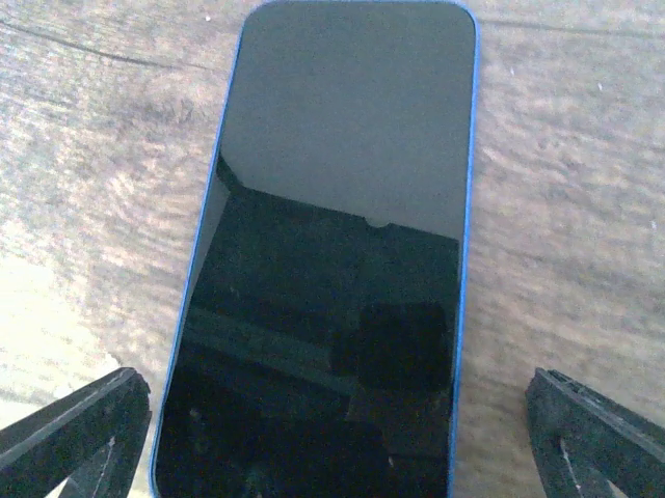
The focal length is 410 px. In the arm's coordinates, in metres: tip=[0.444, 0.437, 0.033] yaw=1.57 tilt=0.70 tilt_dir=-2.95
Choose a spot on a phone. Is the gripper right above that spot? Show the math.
Phone: at (313, 386)
Going straight down, the gripper lands at: (338, 394)
Gap right in the image ~ -0.006 m
Gap up in the image ~ 0.002 m
Image right, in the arm's axes = (cos(yaw), sin(yaw)) = (cos(1.57), sin(1.57)) = (0.001, 1.000)
Image up, in the arm's axes = (-sin(yaw), cos(yaw)) = (-1.000, 0.001)
Move = gap right * image right + gap up * image up = -0.006 * (0.001, 1.000) + 0.002 * (-1.000, 0.001) = (-0.002, -0.006) m
Target = tip + move = (0.444, 0.437) + (-0.002, -0.006) = (0.442, 0.431) m
Length of the move = sqrt((-0.002)**2 + (-0.006)**2) = 0.006 m
Lined up (within 0.02 m)? 0.006 < 0.02, so yes
